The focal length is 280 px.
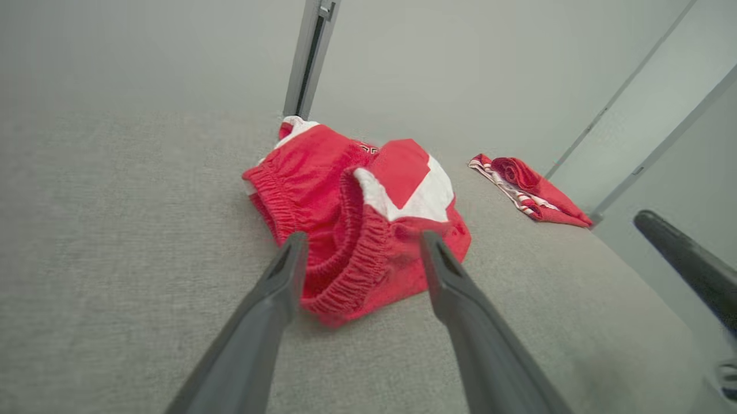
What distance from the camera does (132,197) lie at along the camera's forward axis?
19.0cm

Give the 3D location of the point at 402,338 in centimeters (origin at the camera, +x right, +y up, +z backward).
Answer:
(2.3, -8.1, -19.1)

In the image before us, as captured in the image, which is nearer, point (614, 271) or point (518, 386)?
point (518, 386)

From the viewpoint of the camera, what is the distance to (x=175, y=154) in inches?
9.47

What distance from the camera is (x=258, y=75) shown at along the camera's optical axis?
62.3 cm

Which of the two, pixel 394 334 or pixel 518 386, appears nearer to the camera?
pixel 518 386

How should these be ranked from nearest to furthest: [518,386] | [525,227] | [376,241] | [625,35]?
1. [518,386]
2. [376,241]
3. [525,227]
4. [625,35]

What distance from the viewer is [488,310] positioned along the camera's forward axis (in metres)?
0.071

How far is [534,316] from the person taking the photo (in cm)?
26.2

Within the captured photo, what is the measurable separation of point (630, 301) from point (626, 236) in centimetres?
87.1

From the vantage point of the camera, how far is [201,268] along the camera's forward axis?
17.1 cm

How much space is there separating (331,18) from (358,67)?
0.119 m

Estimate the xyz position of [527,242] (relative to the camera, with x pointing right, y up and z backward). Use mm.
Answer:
(205, -29, -363)

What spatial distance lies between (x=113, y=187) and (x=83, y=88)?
0.547 metres

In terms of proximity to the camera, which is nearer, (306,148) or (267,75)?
(306,148)

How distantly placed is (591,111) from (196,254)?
53.63 inches

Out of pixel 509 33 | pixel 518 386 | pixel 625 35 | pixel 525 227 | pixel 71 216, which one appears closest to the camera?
pixel 518 386

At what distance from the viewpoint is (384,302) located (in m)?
0.175

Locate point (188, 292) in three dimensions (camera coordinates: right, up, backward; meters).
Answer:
(-0.103, -0.042, -0.157)

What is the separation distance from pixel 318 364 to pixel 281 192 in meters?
0.113

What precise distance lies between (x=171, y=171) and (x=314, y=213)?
125 millimetres

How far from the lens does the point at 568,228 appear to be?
18.62 inches

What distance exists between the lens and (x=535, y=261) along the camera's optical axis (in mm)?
333
